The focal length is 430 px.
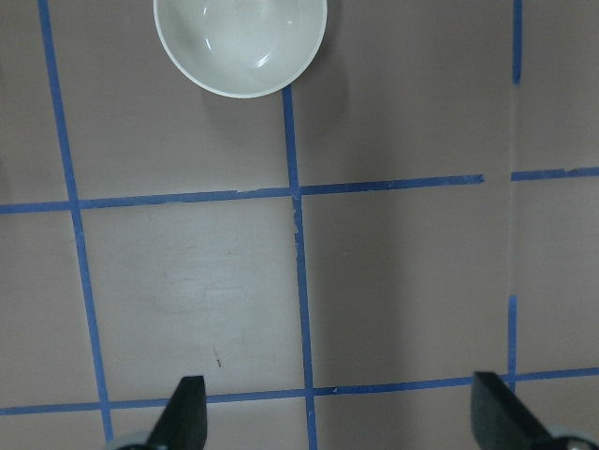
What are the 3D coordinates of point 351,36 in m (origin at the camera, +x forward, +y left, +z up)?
(0.444, -0.051, 0.195)

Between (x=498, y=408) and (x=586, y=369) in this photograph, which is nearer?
(x=498, y=408)

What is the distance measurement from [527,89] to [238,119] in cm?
30.6

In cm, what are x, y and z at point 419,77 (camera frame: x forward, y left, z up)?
(45.1, -12.2, 15.5)

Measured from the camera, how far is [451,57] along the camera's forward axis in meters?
0.448

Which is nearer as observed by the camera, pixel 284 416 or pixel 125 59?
pixel 125 59

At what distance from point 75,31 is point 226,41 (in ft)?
0.502

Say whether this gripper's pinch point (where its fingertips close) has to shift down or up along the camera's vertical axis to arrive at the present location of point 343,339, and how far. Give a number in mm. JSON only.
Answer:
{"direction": "down", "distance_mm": 73}

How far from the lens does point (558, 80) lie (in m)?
0.455

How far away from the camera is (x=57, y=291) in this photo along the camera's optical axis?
0.483 meters

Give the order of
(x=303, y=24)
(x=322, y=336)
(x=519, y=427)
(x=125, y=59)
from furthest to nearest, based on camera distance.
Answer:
(x=322, y=336)
(x=125, y=59)
(x=303, y=24)
(x=519, y=427)

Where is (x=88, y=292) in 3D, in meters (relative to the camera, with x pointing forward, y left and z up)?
(0.484, 0.238, -0.074)

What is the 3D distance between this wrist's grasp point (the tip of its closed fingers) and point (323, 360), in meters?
0.357

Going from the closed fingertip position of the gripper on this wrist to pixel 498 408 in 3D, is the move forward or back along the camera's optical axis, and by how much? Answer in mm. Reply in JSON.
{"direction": "back", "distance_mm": 37}

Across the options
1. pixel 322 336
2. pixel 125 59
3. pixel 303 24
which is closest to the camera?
pixel 303 24

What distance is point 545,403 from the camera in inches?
20.44

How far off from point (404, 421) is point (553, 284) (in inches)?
9.26

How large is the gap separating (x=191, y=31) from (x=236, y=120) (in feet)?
0.310

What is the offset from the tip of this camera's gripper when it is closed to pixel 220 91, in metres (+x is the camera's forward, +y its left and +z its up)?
(0.224, 0.085, 0.177)

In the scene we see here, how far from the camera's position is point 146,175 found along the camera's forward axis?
463mm

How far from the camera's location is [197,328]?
0.494m

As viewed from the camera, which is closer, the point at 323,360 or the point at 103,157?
the point at 103,157

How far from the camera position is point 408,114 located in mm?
458

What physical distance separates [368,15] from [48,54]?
32.8 cm

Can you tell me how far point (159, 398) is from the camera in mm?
508

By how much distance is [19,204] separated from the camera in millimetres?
465

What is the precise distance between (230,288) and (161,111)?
0.668ft
